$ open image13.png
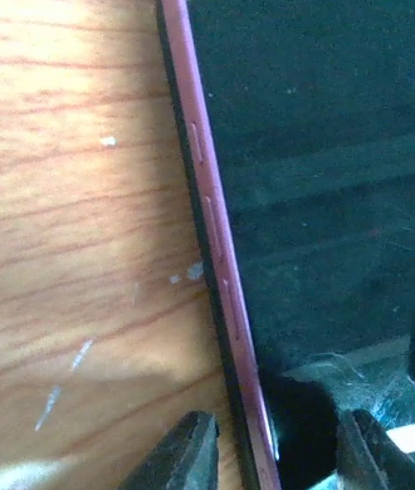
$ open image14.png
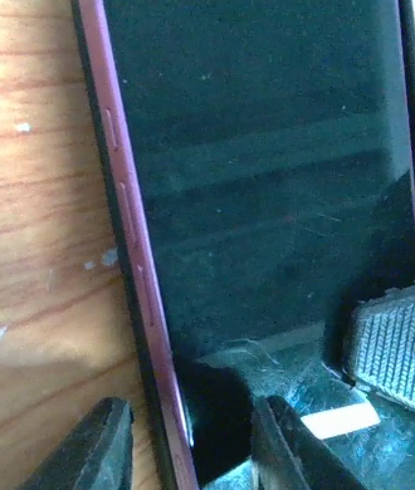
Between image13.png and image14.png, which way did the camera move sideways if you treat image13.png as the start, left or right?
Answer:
Right.
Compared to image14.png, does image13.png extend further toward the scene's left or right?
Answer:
Left.
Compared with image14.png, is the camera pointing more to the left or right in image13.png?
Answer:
Left.
